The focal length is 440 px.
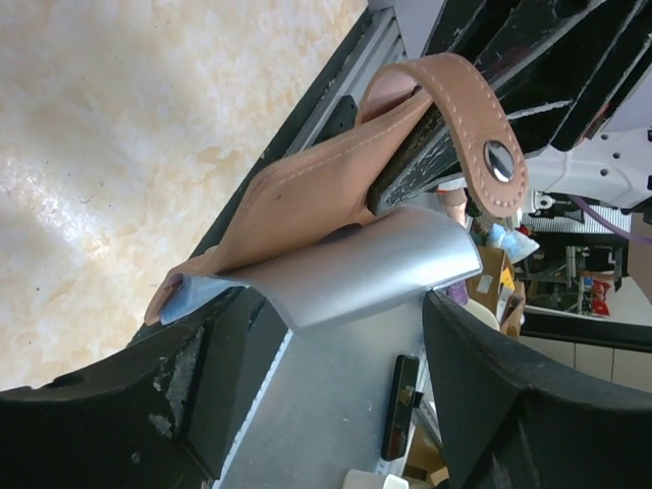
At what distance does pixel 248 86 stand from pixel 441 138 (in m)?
0.326

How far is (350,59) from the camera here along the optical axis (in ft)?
1.923

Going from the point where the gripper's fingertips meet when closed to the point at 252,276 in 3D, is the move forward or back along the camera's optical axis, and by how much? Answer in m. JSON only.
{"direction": "back", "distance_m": 0.027}

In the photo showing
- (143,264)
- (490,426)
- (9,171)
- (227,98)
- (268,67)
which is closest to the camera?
(490,426)

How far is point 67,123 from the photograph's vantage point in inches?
11.09

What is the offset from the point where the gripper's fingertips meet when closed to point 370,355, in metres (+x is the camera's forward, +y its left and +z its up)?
(0.509, -0.064, -0.146)

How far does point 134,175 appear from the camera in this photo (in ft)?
1.061

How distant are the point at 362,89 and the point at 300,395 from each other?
1.343 ft

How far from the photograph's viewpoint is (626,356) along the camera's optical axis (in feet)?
13.273

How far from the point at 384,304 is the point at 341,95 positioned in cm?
47.7

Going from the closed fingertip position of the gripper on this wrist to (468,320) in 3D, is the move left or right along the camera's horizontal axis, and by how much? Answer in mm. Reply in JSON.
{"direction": "right", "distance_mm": 34}

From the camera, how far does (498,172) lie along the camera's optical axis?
3.74 inches

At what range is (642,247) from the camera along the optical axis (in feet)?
3.059

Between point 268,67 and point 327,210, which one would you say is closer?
point 327,210

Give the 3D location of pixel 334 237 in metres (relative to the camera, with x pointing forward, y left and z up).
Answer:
(0.142, -0.003, 0.002)

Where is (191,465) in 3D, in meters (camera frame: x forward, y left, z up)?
(0.091, 0.028, -0.046)

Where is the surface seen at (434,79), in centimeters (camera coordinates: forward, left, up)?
(9.5, -2.4, 3.6)

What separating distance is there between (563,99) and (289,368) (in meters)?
0.405

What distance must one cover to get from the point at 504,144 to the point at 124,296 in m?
0.297

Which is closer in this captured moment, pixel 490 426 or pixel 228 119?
pixel 490 426

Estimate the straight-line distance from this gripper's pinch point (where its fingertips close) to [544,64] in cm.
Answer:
10.9

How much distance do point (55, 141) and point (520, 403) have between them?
0.991 ft

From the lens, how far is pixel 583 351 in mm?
4268

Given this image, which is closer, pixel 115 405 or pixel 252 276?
pixel 115 405

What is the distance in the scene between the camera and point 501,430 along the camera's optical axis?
75mm

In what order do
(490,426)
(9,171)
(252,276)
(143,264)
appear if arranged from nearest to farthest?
(490,426) → (252,276) → (9,171) → (143,264)

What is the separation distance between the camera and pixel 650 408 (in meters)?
0.041
